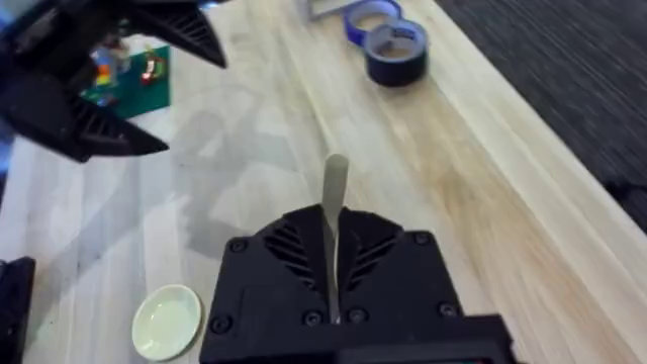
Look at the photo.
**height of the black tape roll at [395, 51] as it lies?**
about 5.0 cm

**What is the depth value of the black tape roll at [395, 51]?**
about 59.0 cm

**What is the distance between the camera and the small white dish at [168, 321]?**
about 41.5 cm

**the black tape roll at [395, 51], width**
about 8.6 cm

